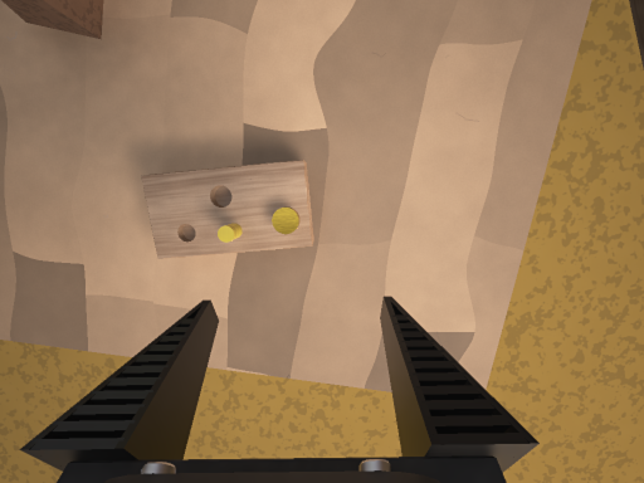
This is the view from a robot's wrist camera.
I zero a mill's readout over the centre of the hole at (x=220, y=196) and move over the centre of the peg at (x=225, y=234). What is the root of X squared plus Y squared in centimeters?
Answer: 2
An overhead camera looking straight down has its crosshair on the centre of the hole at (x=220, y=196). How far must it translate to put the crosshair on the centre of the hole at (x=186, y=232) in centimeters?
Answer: 3
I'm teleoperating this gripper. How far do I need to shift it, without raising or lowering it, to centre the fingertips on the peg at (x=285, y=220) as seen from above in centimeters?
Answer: 3
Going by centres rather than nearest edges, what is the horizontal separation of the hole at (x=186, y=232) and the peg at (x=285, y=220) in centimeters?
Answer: 6
